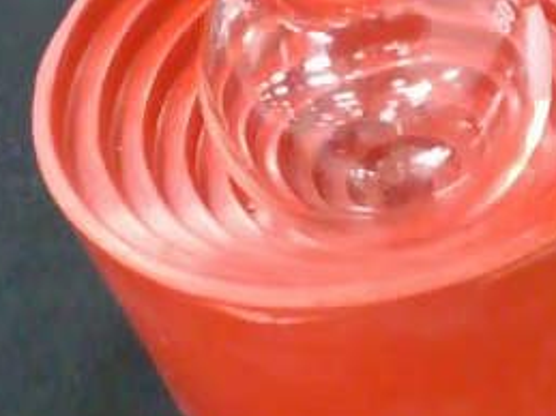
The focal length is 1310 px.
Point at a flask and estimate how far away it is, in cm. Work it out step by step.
Pixel: (376, 58)
Edges: (217, 1), (537, 1)
Size in the image = 537 - 217 = 320 px
Physical size ~ 4.4 cm
Distance = focal length * physical size / size in the image = 1310 * 4.4 / 320 = 18.0 cm
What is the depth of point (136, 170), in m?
0.185
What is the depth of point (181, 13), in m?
0.203
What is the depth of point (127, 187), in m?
0.183
